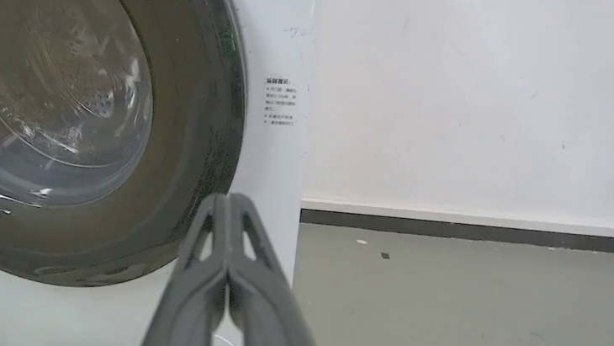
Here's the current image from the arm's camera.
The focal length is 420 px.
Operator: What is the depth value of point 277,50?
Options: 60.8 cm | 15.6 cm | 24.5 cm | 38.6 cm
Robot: 38.6 cm
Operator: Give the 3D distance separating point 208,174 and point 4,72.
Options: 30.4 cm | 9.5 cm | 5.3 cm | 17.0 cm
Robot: 30.4 cm
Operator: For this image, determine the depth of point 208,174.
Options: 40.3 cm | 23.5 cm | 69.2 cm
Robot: 40.3 cm
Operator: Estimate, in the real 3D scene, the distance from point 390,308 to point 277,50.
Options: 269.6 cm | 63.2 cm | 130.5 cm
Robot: 63.2 cm
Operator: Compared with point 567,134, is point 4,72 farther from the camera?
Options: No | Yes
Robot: No
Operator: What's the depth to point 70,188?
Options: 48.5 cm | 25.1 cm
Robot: 48.5 cm
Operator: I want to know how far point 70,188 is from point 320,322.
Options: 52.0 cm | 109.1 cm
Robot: 52.0 cm
